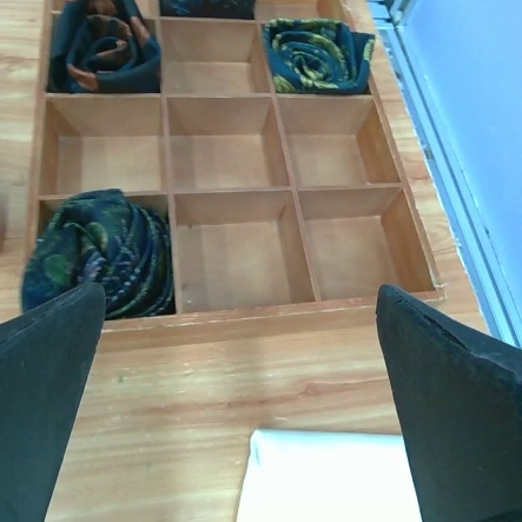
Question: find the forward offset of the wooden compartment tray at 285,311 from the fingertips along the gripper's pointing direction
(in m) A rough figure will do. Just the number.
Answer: 0.06

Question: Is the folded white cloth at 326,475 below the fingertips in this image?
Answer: yes

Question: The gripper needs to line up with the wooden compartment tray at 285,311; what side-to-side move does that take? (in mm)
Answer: 23 to the right

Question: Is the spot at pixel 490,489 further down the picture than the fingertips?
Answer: yes

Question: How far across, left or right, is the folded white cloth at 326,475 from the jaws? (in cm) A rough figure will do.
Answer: 5 to the right

